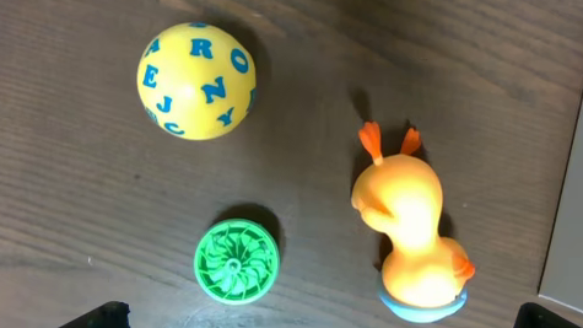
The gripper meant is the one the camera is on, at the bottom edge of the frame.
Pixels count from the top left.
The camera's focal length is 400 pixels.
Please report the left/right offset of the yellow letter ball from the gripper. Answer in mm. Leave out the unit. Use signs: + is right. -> -60
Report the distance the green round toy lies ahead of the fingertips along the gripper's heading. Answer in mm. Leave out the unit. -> 124
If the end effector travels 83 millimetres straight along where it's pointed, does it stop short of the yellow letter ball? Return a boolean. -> True
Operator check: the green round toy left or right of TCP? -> left
